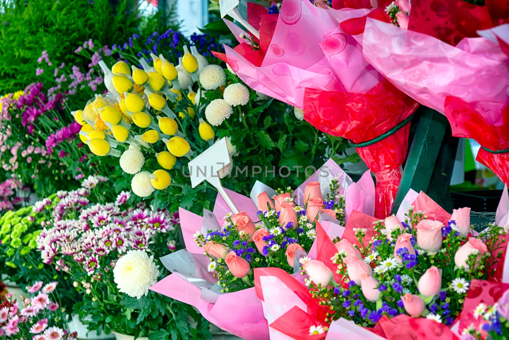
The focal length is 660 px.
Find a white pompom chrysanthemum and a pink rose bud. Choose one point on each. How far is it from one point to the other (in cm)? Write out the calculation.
White pompom chrysanthemum: pixel (135, 273), depth ≈ 144.8 cm
Pink rose bud: pixel (469, 250), depth ≈ 91.8 cm
Offset in the image plane ≈ 57.2 cm
Depth offset = 144.8 - 91.8 = 53.0 cm
Distance = sqrt(offset in the image plane^2 + depth offset^2) = sqrt(57.2^2 + 53.0^2) = 78.0 cm
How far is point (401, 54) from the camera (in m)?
0.909
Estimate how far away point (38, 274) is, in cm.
193.2
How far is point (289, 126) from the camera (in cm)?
156.4
